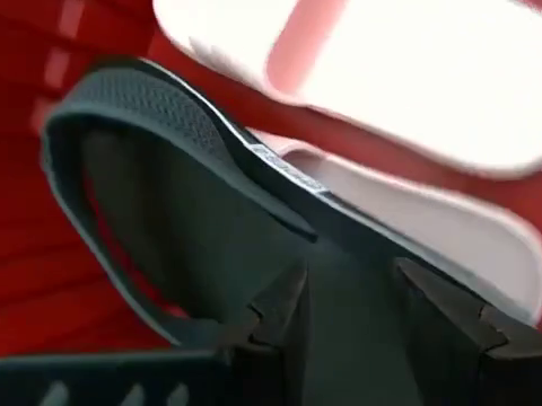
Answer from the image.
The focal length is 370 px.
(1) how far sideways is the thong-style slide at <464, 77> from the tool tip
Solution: 5.7 cm to the right.
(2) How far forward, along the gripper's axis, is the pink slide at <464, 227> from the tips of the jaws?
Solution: 6.6 cm.
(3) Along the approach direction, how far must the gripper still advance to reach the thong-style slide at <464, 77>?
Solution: 8.2 cm.
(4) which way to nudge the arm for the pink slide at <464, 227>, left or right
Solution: Right.
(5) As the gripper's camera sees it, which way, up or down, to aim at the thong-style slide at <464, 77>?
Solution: Up.
